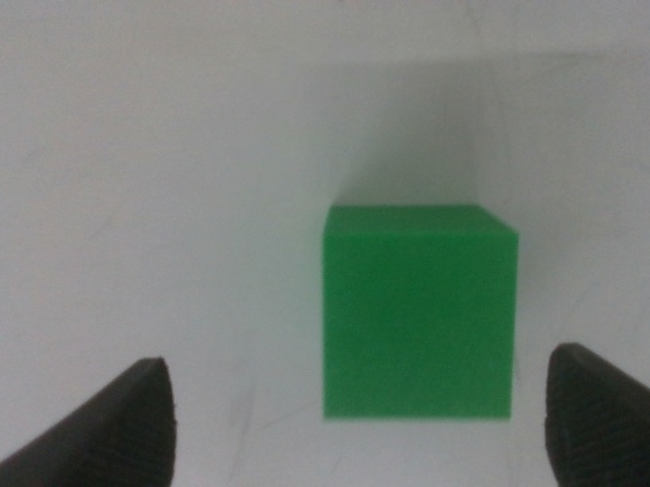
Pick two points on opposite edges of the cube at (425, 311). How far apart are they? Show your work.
Physical span: about 5.2 cm
Edge pixels: (322, 311), (515, 311)
Span in pixels = 515 - 322 = 193 px
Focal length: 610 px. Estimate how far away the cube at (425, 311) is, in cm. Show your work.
Distance from the camera = focal length * physical span / span in pixels = 610 * 5.2 / 193 = 16.4 cm
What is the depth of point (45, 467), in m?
0.081
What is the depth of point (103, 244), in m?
0.200
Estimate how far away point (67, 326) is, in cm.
20.5
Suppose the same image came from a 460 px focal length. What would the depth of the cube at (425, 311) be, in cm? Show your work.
Distance from the camera = focal length * physical span / span in pixels = 460 * 5.2 / 193 = 12.4 cm
